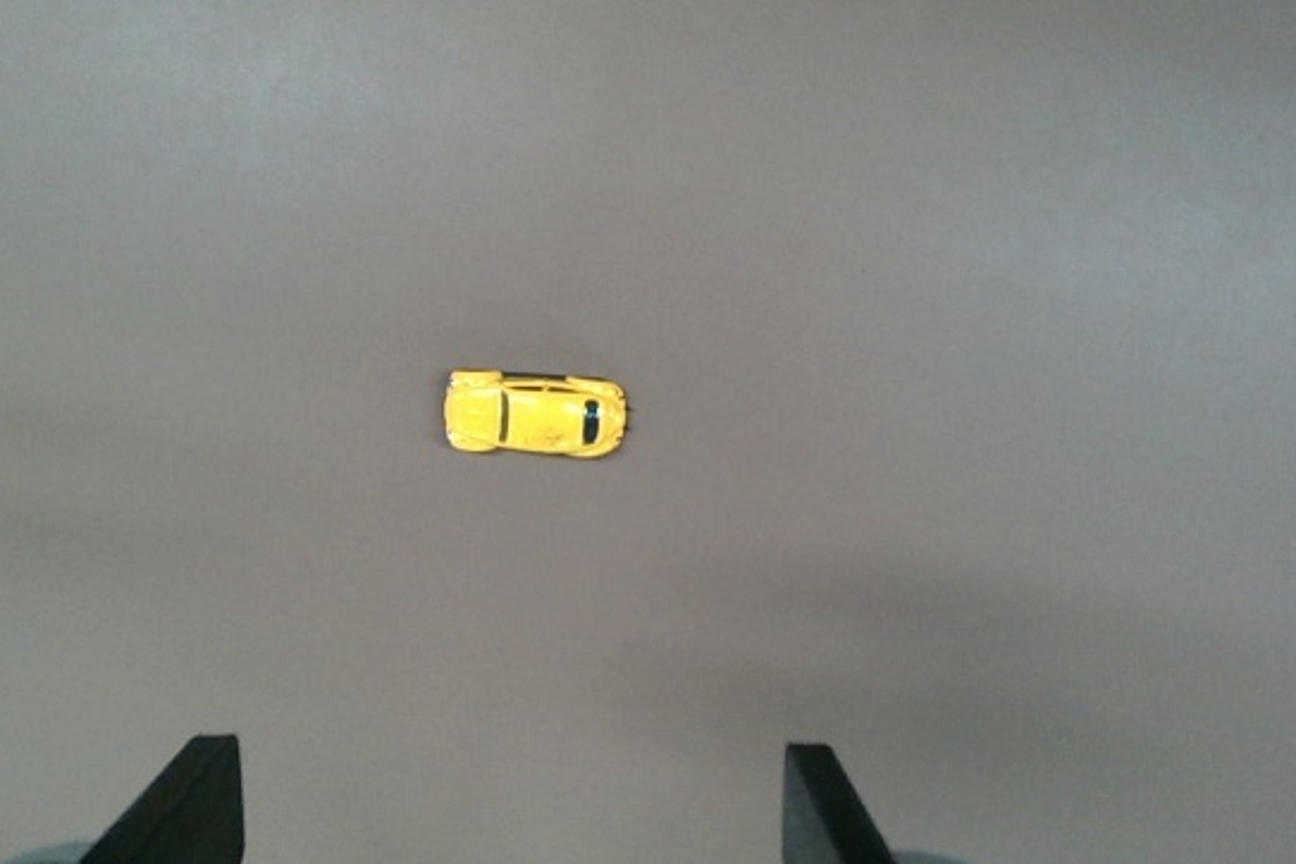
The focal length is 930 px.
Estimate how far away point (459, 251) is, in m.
0.55
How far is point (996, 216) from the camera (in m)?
0.54
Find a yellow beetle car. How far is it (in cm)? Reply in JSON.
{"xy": [571, 416], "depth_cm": 52.9}
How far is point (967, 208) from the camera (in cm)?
53.9
